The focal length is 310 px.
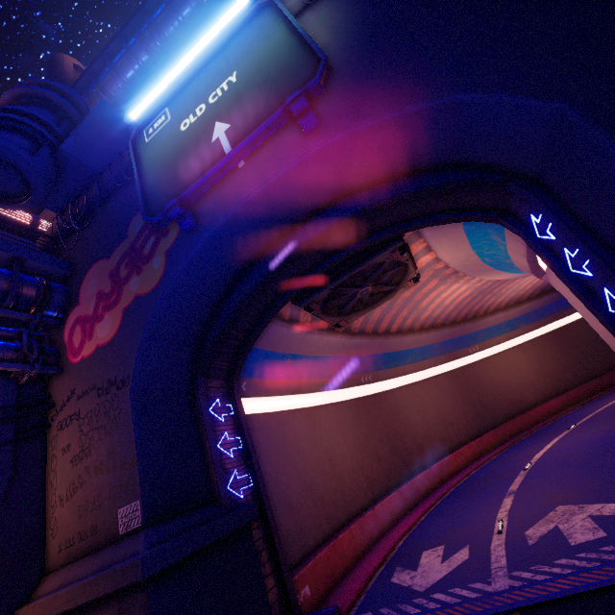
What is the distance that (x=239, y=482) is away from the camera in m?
11.5

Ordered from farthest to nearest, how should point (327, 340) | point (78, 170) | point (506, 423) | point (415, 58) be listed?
point (506, 423), point (327, 340), point (78, 170), point (415, 58)

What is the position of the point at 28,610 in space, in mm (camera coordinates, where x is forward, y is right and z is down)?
(8273, -7511, 8157)

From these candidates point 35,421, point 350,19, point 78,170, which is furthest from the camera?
point 78,170

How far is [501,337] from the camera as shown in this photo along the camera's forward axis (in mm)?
35406

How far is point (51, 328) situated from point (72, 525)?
25.8 feet

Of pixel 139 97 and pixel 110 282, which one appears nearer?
pixel 110 282

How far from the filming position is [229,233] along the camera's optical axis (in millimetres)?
10586

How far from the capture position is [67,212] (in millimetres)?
14586

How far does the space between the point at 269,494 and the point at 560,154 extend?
592 inches

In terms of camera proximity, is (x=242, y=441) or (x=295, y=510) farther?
(x=295, y=510)

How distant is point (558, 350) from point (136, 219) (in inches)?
1722

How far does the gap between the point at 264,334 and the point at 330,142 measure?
30.5 ft

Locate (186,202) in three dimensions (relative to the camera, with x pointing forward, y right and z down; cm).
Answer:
(1023, -401, -350)

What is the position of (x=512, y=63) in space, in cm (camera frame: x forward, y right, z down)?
(684, 456, -542)

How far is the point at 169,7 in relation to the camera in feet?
92.2

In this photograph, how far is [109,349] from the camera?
10898 mm

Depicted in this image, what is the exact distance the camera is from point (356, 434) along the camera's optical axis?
69.1ft

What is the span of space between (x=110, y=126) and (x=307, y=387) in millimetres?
18627

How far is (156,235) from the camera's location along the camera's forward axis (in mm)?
11414

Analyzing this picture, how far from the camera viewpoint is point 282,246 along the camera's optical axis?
1186 centimetres

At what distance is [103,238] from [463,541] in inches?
748

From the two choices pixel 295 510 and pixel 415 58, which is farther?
pixel 295 510
